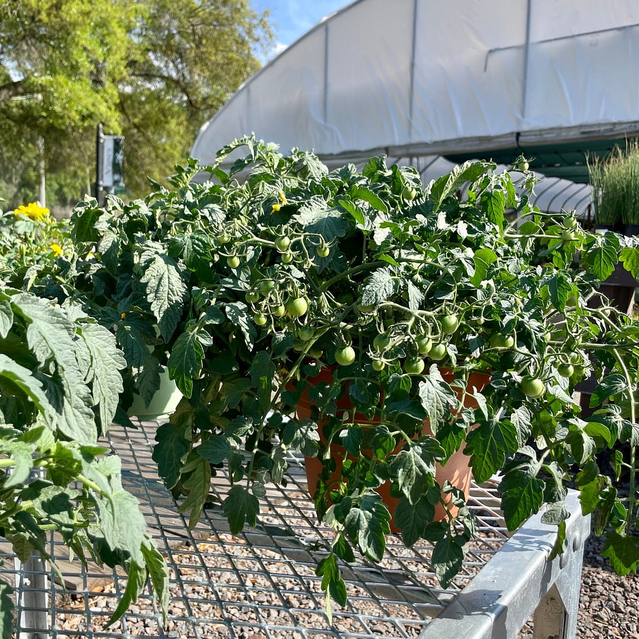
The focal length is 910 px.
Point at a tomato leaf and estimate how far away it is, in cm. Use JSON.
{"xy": [164, 290], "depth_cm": 115.5}
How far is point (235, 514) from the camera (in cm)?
111.3
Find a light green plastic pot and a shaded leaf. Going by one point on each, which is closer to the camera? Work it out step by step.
Light green plastic pot: at (158, 400), depth ≈ 162.3 cm
Shaded leaf: at (240, 509), depth ≈ 111.4 cm
Compare the depths: 111.4 < 162.3
Closer: shaded leaf
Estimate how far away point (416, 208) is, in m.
1.267
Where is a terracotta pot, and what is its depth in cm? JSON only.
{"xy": [442, 473], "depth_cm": 125.0}
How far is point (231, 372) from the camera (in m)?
1.227
